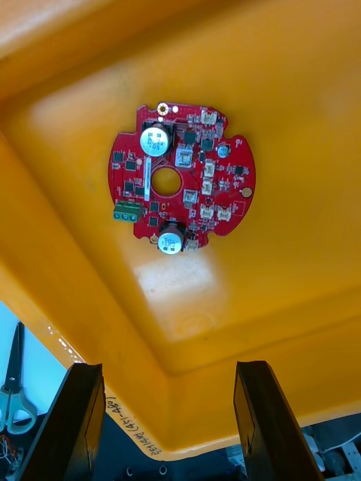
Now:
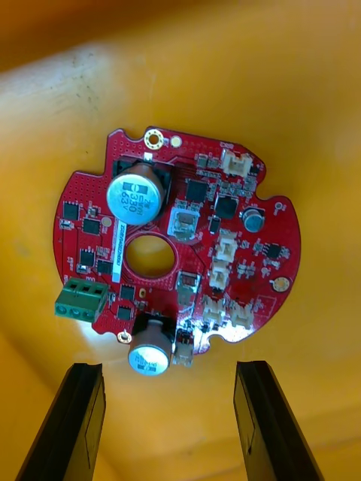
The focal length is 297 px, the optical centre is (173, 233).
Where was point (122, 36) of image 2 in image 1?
[141, 53]
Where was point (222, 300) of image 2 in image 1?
[212, 206]
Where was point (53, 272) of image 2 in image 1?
[108, 199]
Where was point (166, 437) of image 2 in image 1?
[188, 324]
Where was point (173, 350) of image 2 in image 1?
[185, 244]
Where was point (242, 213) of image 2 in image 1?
[217, 148]
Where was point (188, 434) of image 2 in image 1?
[203, 321]
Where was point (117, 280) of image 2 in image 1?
[147, 199]
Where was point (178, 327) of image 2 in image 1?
[187, 228]
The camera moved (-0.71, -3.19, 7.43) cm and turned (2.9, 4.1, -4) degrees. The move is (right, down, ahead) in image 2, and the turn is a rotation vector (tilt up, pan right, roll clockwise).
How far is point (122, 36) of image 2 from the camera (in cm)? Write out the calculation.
Match in image 1: (141, 53)
Lens distortion: small
Without the rotation = (141, 53) rotated by (-2.9, -4.1, 4) degrees = (132, 69)
Shift in y = 69 - 36 = 33 px
Pixels from centre = 69 - 233 = -164 px
Depth = (focal length * move down - pixels from centre * move ahead) / shift = (297 * (-3.19) - (-164) * 7.43) / 33 = (-947.43 - (-1218.52)) / 33 = 271.09 / 33 = 8.2 cm
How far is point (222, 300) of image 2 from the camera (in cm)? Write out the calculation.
Match in image 1: (212, 206)
Lens distortion: small
Without the rotation = (212, 206) rotated by (-2.9, -4.1, 4) degrees = (192, 223)
Shift in y = 223 - 300 = -77 px
Pixels from centre = 223 - 233 = -10 px
Depth = (focal length * move down - pixels from centre * move ahead) / shift = (297 * (-3.19) - (-10) * 7.43) / (-77) = (-947.43 - (-74.3)) / (-77) = -873.13 / (-77) = 11.3 cm
